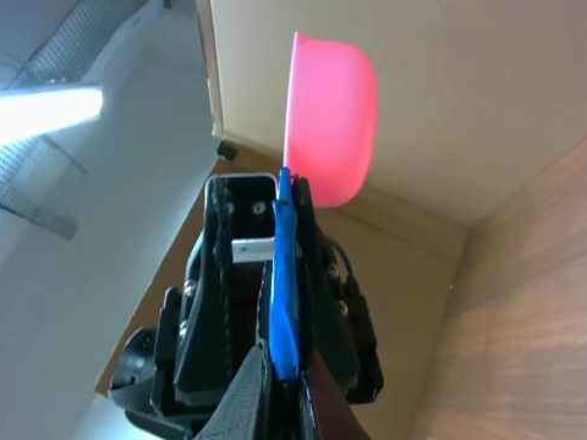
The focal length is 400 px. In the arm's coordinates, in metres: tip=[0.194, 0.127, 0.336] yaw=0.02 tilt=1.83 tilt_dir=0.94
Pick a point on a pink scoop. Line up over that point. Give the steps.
Pink scoop: pixel (332, 95)
Going straight down, the gripper lands: right of the image
Gap right in the image ≈ 0.086 m, after correcting for the viewing angle (in raw pixels, the point is left of the landing spot)
Gap up in the image ≈ 0.022 m
Image right, in the arm's axes = (cos(yaw), sin(yaw)) = (cos(0.02), sin(0.02)) = (1.000, 0.020)
Image up, in the arm's axes = (-sin(yaw), cos(yaw)) = (-0.020, 1.000)
Move = gap right × image right + gap up × image up = 0.086 × (1.000, 0.020) + 0.022 × (-0.020, 1.000) = (0.086, 0.024) m
New position = tip + move = (0.194, 0.127) + (0.086, 0.024) = (0.280, 0.151) m
Distance to move = √(0.086² + 0.024²) = 0.089 m
Lined up before moving (within 0.02 m)? 0.089 ≥ 0.02, so no
